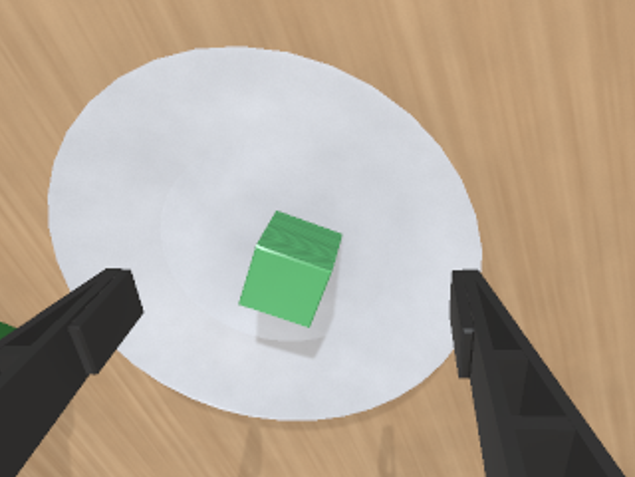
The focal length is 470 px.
* **the spot at (245, 450) camera range (cm):** 31.3
* **the block forward distance from tips along the gripper's pointing direction (cm):** 8.2
* **the plate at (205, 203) left/right of gripper:** left
